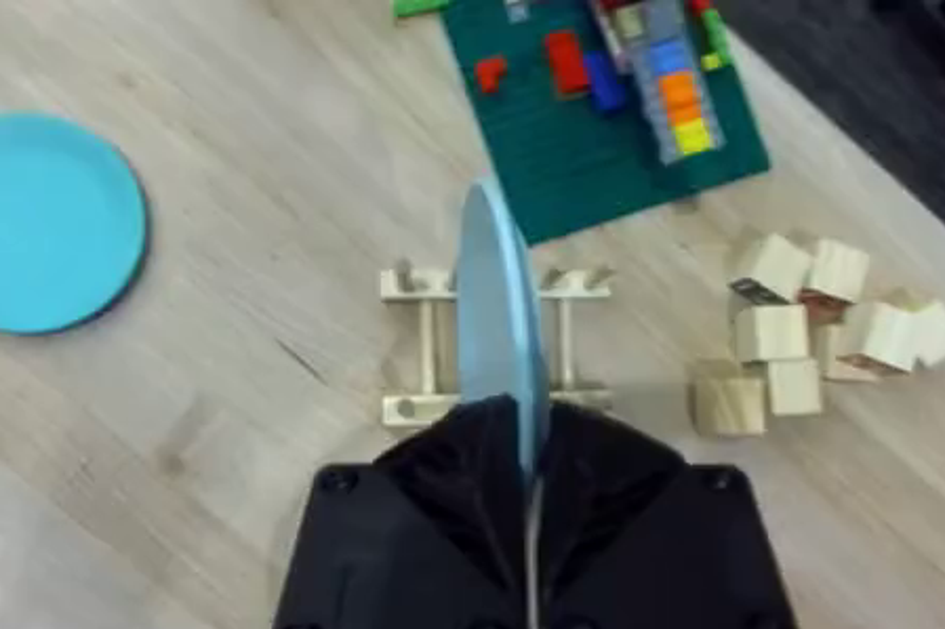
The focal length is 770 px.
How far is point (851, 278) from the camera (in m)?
0.436
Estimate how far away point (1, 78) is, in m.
0.406
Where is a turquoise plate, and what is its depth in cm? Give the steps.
Location: (24, 221)
Endpoints: (25, 112), (25, 335)
Span in pixels = 335 - 112 = 223 px
Real span ≈ 11.7 cm
Distance = focal length * real span / span in pixels = 770 * 11.7 / 223 = 40.4 cm
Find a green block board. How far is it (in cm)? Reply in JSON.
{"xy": [602, 125], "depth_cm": 44.8}
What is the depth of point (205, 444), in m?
0.409
